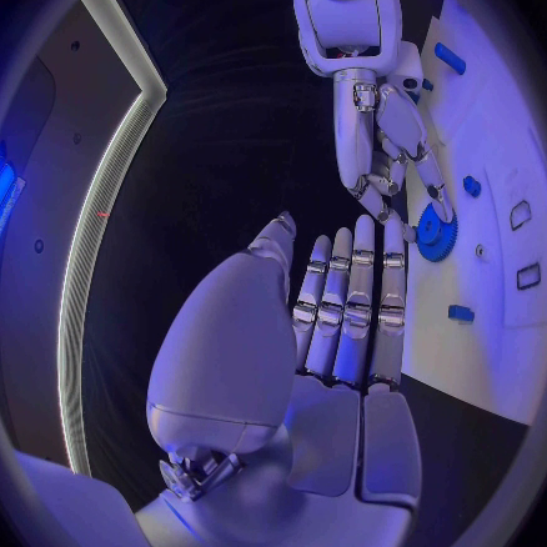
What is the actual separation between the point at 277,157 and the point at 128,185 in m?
1.06

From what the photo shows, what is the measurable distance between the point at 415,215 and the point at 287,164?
608 mm

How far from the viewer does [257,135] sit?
761 millimetres

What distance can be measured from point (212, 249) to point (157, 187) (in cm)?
54.1

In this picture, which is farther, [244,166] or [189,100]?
[189,100]

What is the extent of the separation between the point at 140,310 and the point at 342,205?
1.03 meters

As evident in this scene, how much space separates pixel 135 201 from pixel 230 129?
2.280ft

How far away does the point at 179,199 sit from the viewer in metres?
0.77

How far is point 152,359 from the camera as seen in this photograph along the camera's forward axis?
658mm

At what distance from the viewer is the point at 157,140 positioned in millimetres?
910

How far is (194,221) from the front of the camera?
731mm

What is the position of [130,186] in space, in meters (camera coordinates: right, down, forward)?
(-0.987, -0.484, 0.870)

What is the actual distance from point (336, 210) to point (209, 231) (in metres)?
0.54

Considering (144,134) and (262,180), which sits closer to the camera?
(262,180)

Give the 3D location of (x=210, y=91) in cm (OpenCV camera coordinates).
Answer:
(-45.1, -105.5, 91.3)

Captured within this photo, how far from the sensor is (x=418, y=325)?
18.5cm

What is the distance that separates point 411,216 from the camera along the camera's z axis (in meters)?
0.22

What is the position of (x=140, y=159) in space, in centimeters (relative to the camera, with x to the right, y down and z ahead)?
(-96.8, -67.2, 90.8)

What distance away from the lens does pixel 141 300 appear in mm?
711

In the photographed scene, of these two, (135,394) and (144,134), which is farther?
(144,134)

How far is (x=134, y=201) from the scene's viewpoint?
32.85 inches
